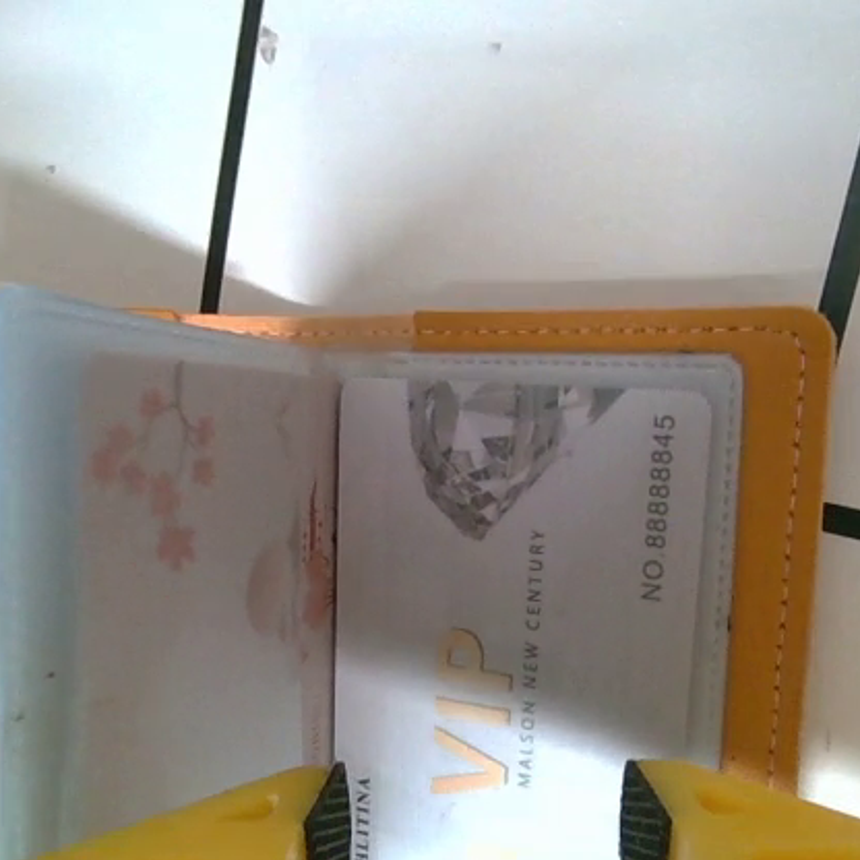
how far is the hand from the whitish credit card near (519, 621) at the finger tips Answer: Roughly 31 mm.
